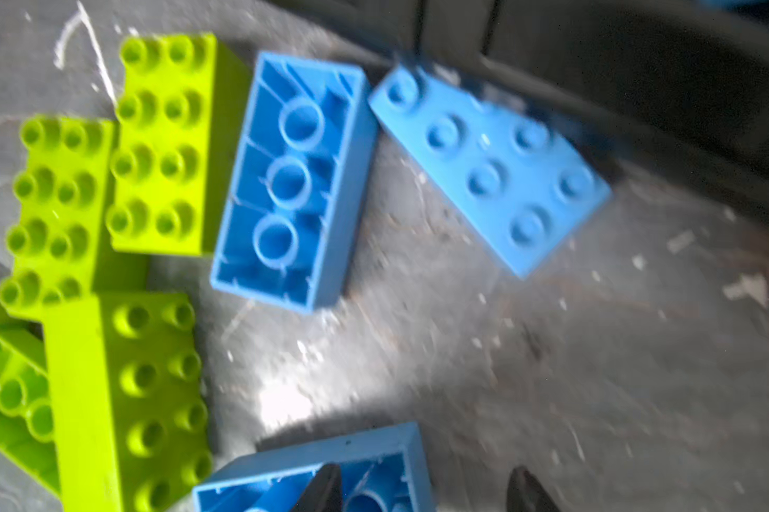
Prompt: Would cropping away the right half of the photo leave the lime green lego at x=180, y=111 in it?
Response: Yes

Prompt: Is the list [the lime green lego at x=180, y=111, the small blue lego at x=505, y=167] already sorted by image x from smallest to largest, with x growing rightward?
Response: Yes

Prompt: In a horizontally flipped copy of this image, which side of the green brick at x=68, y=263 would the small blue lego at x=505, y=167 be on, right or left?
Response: Left

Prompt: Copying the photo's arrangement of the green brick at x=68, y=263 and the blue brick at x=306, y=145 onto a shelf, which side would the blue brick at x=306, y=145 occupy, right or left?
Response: Right

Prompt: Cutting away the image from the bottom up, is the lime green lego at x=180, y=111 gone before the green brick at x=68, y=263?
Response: No

